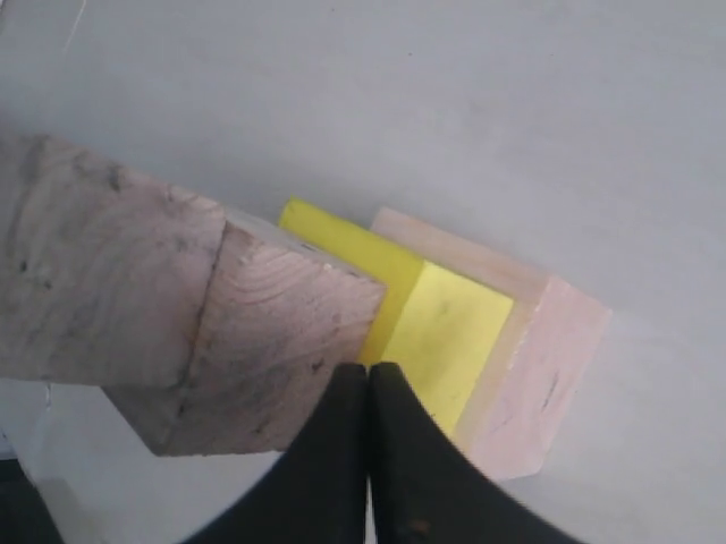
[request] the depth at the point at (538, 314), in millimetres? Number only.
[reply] 186
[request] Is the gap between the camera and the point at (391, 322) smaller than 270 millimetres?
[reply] yes
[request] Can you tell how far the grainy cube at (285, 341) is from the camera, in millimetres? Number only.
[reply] 129
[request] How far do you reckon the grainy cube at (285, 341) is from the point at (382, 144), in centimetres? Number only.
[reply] 23.9
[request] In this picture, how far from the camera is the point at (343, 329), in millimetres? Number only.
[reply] 141
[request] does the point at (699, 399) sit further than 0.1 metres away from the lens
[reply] yes
